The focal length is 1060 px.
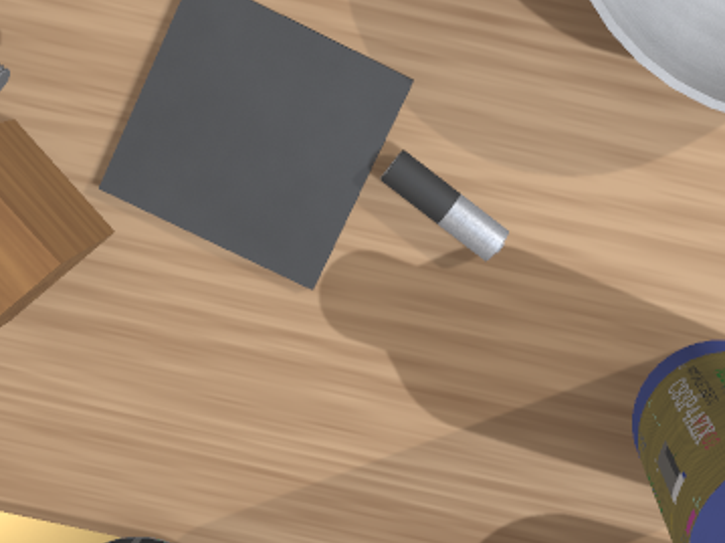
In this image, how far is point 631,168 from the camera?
387mm

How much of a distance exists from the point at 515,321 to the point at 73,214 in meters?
0.168

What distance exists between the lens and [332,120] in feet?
1.276

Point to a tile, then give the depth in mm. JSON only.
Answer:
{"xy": [255, 132], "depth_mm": 393}

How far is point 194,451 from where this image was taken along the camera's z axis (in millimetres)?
429

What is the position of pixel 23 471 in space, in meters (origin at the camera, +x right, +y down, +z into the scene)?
(-0.133, 0.078, 0.438)

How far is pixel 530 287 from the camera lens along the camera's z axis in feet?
1.315

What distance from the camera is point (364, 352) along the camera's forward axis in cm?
41.3

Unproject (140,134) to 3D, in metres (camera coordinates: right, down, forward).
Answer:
(-0.082, -0.051, 0.397)

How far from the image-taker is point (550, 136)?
1.269 feet

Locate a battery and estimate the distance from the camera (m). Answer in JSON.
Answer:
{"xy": [445, 206], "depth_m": 0.383}

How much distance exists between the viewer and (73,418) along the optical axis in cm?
43.1

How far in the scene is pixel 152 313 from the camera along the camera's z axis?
1.371ft
